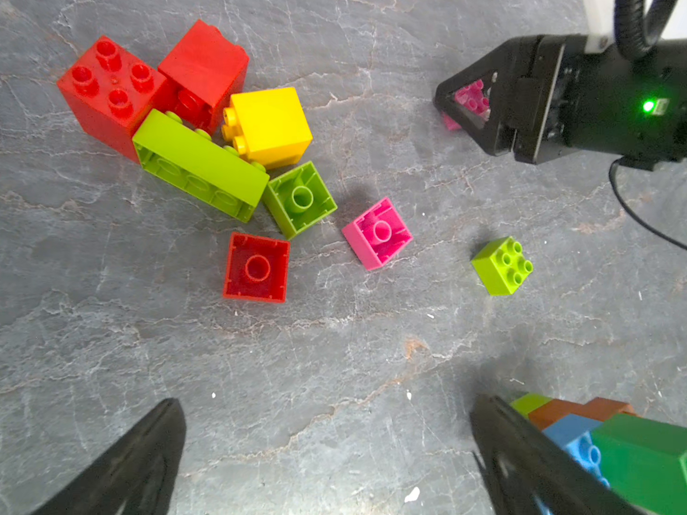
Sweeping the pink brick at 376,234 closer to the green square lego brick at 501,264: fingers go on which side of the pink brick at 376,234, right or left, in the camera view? left
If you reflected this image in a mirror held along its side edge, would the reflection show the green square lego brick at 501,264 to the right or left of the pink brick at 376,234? left
